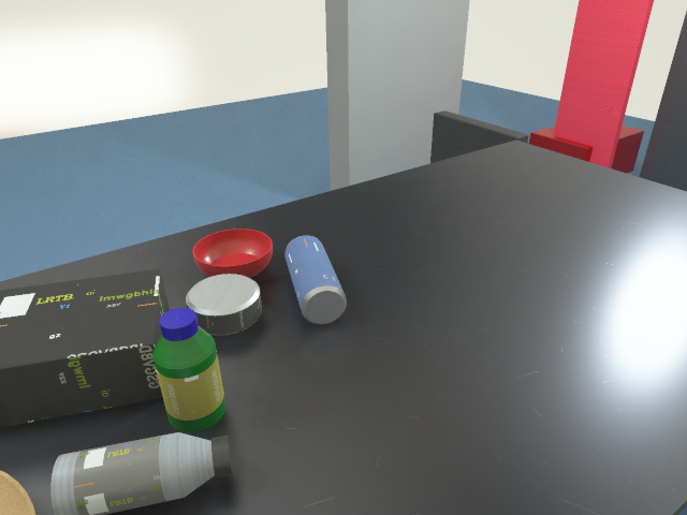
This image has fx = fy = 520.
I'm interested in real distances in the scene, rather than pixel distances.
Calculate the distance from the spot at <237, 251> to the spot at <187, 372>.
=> 33 cm
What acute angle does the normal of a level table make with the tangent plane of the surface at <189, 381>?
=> 0 deg
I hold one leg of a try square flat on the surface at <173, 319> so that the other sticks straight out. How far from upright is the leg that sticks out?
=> 0 deg
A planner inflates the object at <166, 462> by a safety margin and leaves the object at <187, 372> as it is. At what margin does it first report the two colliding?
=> 3 cm
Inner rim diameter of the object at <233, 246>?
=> 10 cm
